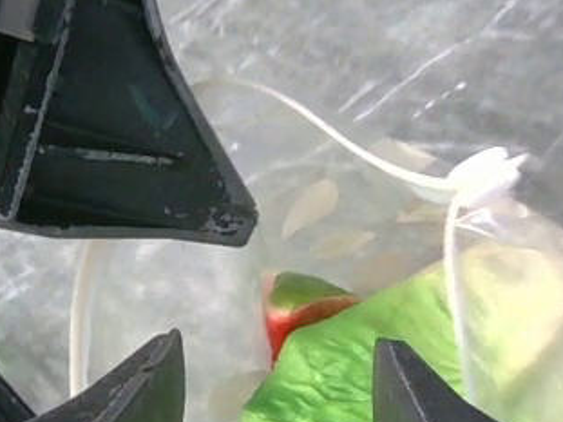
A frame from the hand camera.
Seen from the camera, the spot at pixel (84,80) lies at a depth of 0.204 m.
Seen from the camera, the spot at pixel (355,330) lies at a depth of 0.274 m.
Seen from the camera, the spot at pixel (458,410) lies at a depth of 0.101 m.
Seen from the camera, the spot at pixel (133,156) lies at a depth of 0.217 m.
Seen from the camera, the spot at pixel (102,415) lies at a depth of 0.100 m.
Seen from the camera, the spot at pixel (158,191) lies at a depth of 0.229 m.
